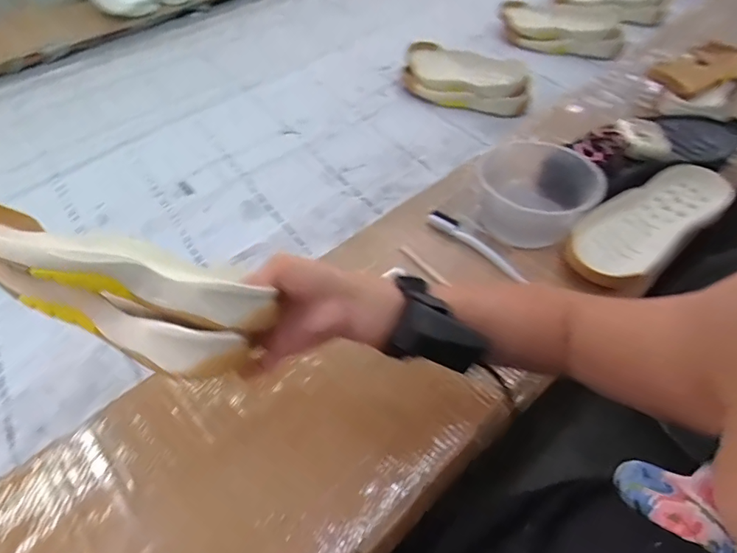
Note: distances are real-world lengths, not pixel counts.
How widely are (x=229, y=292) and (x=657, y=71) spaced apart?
809 millimetres

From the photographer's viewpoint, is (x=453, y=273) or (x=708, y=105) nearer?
(x=453, y=273)

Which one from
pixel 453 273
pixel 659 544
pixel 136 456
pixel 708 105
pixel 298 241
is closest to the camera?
pixel 659 544

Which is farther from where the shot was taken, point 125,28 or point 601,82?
point 125,28

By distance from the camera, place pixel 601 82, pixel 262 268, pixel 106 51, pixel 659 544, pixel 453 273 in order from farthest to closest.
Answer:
1. pixel 106 51
2. pixel 601 82
3. pixel 453 273
4. pixel 262 268
5. pixel 659 544

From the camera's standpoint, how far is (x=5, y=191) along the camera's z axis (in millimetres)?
746

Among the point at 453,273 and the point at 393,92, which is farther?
the point at 393,92

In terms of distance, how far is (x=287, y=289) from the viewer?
349 millimetres

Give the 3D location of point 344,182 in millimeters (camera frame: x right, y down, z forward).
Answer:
(-39, -145, 708)

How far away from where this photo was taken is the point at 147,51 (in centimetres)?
100.5

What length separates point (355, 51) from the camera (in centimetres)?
98.6

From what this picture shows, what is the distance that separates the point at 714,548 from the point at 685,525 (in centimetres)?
1.2

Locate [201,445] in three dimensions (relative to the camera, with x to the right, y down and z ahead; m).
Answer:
(-0.154, 0.155, 0.412)

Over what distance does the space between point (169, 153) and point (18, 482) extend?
20.14 inches

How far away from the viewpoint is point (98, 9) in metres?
1.026

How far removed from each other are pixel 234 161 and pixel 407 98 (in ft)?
1.145

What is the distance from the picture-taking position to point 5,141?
0.822 meters

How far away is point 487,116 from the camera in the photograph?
84.3 centimetres

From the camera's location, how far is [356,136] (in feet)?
2.587

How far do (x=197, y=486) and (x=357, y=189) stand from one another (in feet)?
1.503

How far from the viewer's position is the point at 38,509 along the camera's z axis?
0.374 metres

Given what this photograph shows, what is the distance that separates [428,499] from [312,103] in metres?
0.681

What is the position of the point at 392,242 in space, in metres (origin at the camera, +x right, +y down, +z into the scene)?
(0.028, -0.041, 0.571)
